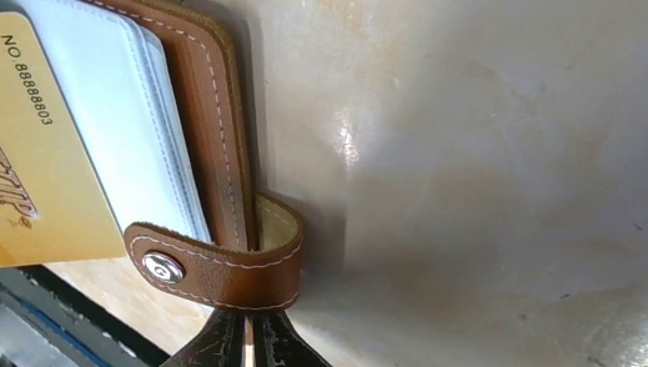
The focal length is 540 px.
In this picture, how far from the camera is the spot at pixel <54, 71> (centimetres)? 11.5 cm.
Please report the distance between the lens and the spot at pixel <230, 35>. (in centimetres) 9.3 cm.
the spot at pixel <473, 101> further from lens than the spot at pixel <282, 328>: No.
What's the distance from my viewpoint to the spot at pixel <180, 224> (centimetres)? 12.6 cm.
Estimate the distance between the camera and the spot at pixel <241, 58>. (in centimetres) 9.5 cm.
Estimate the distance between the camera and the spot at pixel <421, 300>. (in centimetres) 10.8 cm.
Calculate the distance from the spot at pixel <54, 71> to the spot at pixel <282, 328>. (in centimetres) 7.5 cm.
